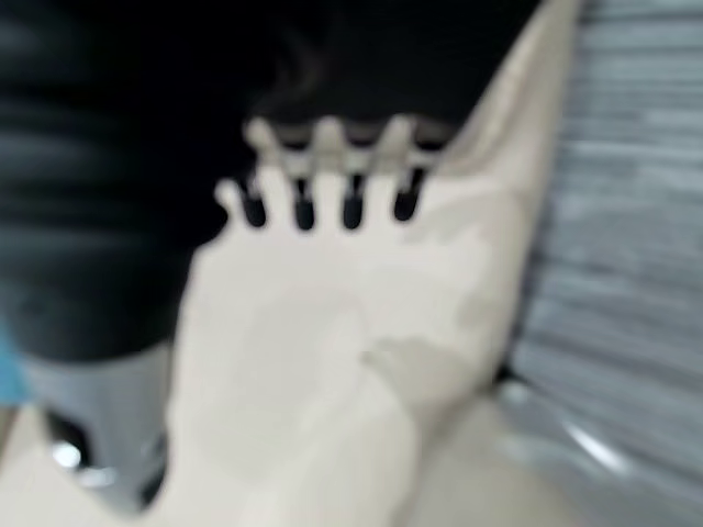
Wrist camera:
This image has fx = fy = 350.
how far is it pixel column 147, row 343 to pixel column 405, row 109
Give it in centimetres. 7.2
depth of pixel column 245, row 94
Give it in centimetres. 5.5
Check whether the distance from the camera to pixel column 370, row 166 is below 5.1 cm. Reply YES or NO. NO
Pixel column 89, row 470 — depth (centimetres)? 6.9
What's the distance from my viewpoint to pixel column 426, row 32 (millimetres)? 62
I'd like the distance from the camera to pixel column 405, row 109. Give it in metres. 0.078
